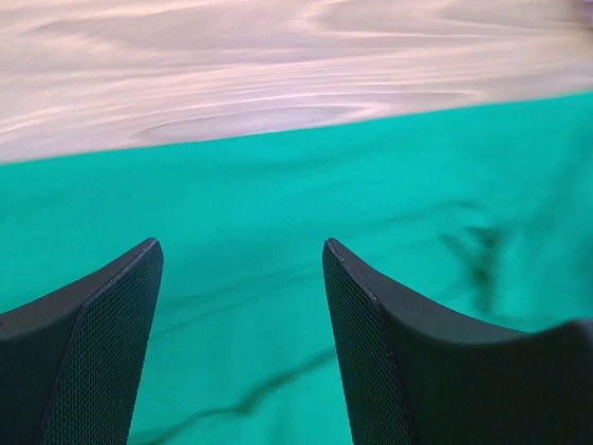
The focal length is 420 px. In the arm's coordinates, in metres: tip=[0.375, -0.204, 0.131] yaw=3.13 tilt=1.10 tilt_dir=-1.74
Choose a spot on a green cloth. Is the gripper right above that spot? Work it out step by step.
Green cloth: pixel (464, 202)
Spot straight below the gripper: (195, 262)
Error right in the picture ≈ 0.200 m
Error up in the picture ≈ 0.046 m
Picture right, in the arm's axes = (cos(yaw), sin(yaw)) = (cos(3.13), sin(3.13)) = (-1.000, 0.012)
Picture up, in the arm's axes = (-sin(yaw), cos(yaw)) = (-0.012, -1.000)
Move = error right · picture right + error up · picture up = 0.200 · (-1.000, 0.012) + 0.046 · (-0.012, -1.000) = (-0.201, -0.044) m
New position = tip + move = (0.375, -0.204) + (-0.201, -0.044) = (0.174, -0.248) m
Length of the move = √((-0.201)² + (-0.044)²) = 0.206 m
Lined up (within 0.02 m)? 0.206 ≥ 0.02, so no
